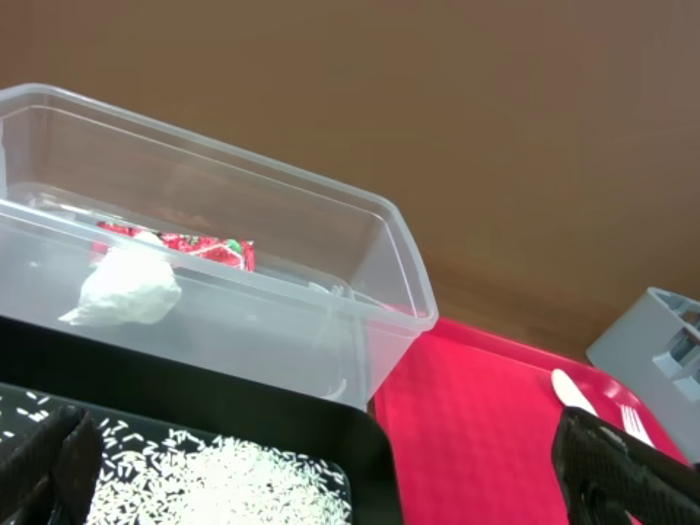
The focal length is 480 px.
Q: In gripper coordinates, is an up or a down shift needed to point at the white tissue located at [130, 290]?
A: It's down.
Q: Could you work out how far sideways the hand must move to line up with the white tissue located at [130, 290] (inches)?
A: Approximately 4.2 in left.
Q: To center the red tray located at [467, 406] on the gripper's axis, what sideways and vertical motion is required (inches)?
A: Go 4.5 in right and 8.0 in down.
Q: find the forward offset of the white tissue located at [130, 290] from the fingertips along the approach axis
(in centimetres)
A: About 15.3 cm along the axis.
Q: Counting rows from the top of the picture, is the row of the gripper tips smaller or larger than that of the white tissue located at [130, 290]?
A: The row number is larger for the gripper tips.
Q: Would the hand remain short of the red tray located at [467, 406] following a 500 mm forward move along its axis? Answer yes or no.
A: No
